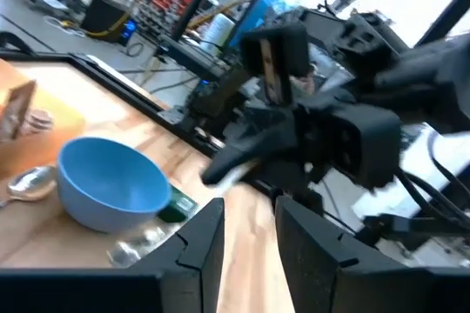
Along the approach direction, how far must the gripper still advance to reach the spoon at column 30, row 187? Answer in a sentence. In the gripper's forward direction, the gap from the tips to the spoon at column 30, row 187 measures 0.207 meters.
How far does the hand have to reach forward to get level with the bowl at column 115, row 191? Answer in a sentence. The axial distance from the jaws to the bowl at column 115, row 191 is 0.275 meters.
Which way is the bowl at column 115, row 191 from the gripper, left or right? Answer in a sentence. To reach the bowl at column 115, row 191, the hand has to go left.
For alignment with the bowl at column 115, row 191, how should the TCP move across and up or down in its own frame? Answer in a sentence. It's 0.173 meters to the left and 0.131 meters down in the gripper's frame.
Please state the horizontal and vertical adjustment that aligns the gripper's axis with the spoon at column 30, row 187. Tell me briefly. Go 0.246 meters to the left and 0.091 meters down.
